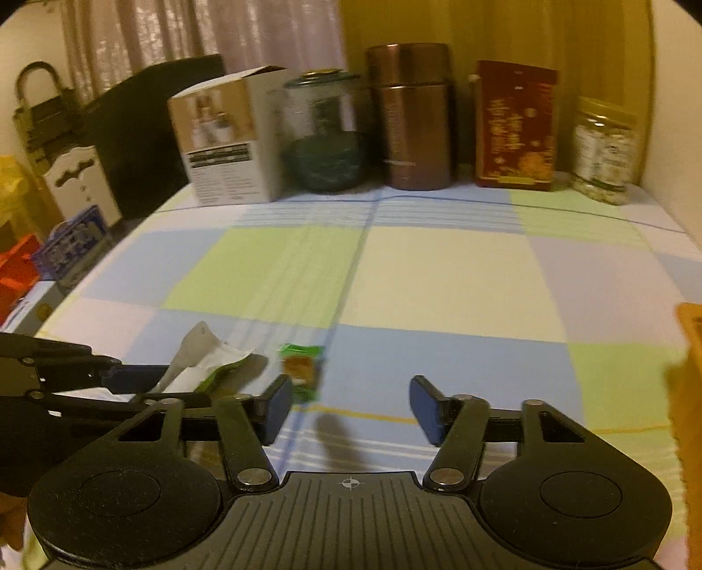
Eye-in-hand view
Question: Tell me how far it is between the surface at (299,175) and the small green snack at (303,371). Give it in centimetres. No need to be exact. Return JSON.
Answer: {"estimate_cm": 32}

Question: In terms of distance from the camera, does the surface at (354,289) exceed the small green snack at (303,371)? Return JSON.
Answer: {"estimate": true}

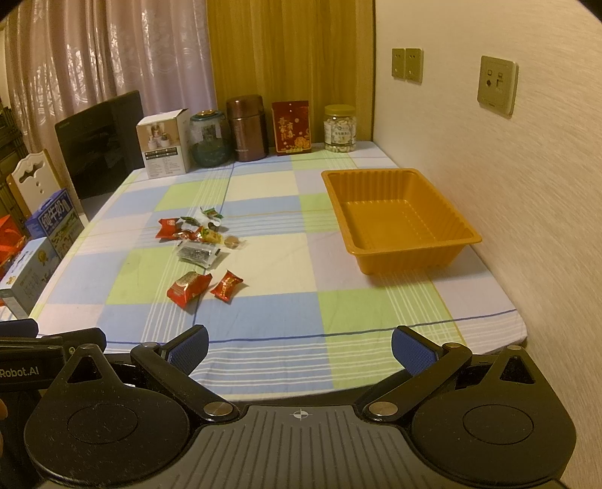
Question: Tell me how far it is between the empty orange tray at (399,222) and the red packet at (188,288). Give it in centimetres. No need to be exact. Return JSON.
Answer: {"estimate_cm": 39}

Question: In terms of distance from the camera, does the surface at (111,256) exceed the red packet at (188,288)? Return JSON.
Answer: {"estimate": true}

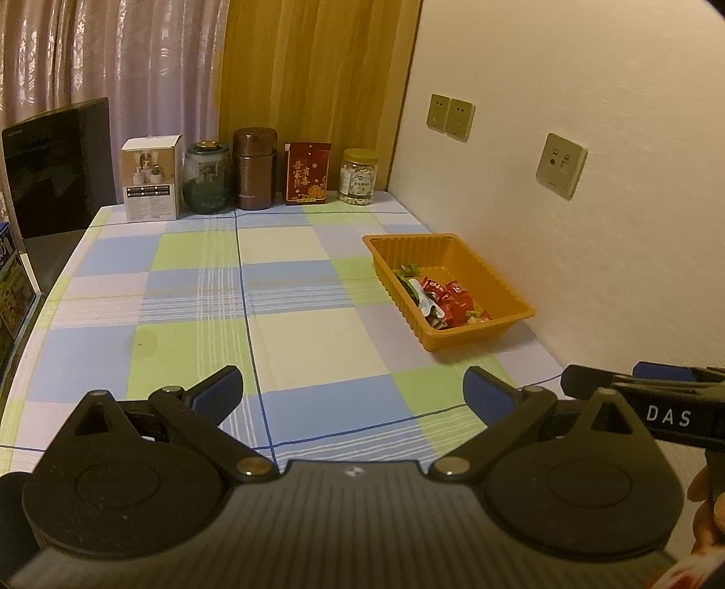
Question: Tell me how far it is between the orange plastic tray at (483,288) and the white box at (152,179). Give it in centimetres. No need to be exact. Return JSON.
Answer: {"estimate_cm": 74}

Question: In terms of distance from the camera, does the yellow lid at (361,156) exceed the surface at (554,355)? Return JSON.
Answer: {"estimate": true}

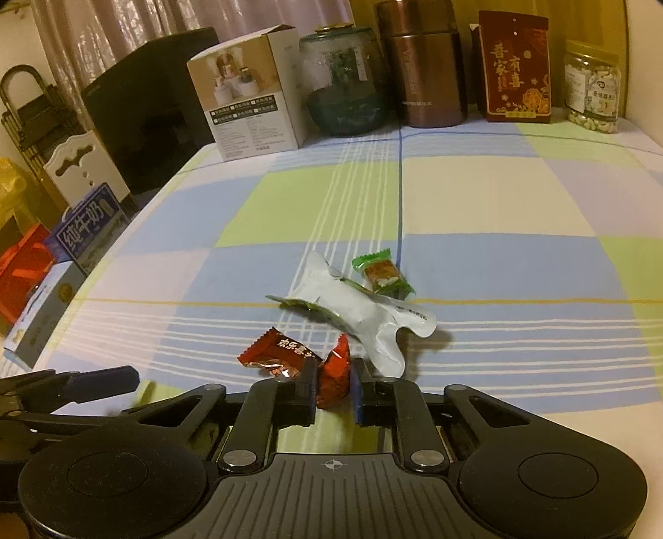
Question: Tell me how far it is between the surface at (472,321) and the surface at (530,387). Give it in centimetres. No need to be exact. Return JSON.
Answer: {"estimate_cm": 6}

Question: In terms of distance from the camera, does the red foil-wrapped candy at (334,371) exceed the surface at (246,185)? Return JSON.
Answer: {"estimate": false}

